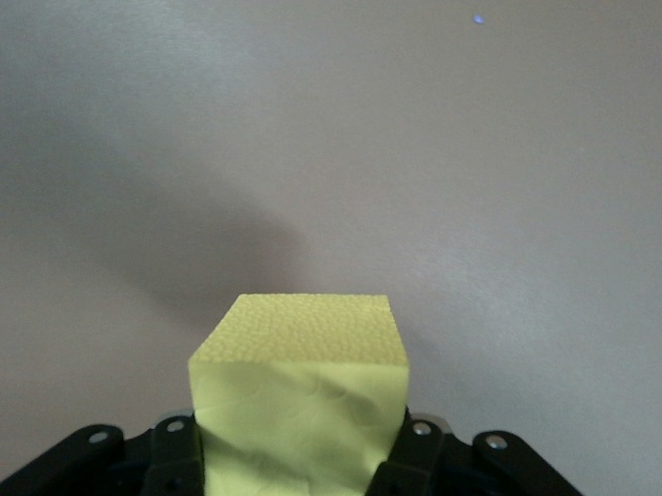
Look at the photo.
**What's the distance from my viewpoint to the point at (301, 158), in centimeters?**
24.0cm

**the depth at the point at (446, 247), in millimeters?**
256mm

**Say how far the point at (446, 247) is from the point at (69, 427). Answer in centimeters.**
26.9cm

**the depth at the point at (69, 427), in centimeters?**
25.7cm

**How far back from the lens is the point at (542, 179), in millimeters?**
253mm

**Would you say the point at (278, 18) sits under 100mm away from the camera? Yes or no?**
No

